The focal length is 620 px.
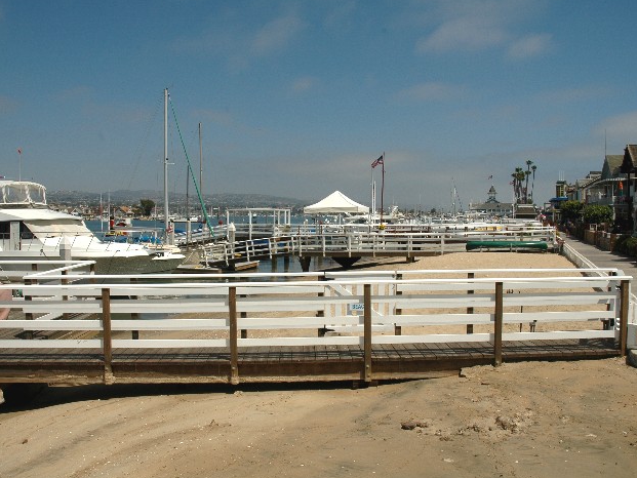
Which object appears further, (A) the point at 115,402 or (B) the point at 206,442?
(A) the point at 115,402

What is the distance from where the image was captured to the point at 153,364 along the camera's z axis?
801cm

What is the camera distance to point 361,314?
867cm

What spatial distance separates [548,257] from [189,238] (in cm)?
1992

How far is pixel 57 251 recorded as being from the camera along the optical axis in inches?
972

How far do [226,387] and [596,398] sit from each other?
4513 mm

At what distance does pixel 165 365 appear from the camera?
8.01 metres

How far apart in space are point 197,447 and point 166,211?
3149cm

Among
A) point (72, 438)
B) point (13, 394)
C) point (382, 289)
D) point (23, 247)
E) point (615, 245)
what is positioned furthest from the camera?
point (615, 245)

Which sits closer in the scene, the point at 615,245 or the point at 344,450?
the point at 344,450

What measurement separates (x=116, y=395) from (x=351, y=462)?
420 cm

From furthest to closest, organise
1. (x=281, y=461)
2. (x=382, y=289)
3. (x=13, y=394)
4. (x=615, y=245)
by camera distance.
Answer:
(x=615, y=245)
(x=382, y=289)
(x=13, y=394)
(x=281, y=461)

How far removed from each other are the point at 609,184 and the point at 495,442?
67.7 m

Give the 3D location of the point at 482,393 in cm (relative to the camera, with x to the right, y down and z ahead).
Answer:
(185, 174, 699)

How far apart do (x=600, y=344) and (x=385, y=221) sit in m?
57.8

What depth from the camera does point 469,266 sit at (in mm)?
26347

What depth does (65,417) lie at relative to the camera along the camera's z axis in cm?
766

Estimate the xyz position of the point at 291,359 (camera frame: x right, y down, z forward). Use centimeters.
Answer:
(-34, 155, 801)

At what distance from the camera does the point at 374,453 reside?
5642 mm

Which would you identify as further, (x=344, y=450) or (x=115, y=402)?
(x=115, y=402)

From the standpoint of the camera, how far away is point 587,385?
7.00 m

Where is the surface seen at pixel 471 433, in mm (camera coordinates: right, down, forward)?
(1445, 1838, 5877)

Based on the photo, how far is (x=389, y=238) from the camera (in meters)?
31.0
